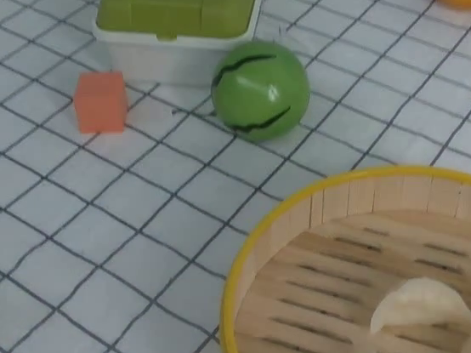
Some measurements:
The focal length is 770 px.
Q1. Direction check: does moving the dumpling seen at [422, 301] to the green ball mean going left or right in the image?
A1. left

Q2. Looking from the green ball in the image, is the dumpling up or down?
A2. down

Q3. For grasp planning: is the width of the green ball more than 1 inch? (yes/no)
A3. Yes

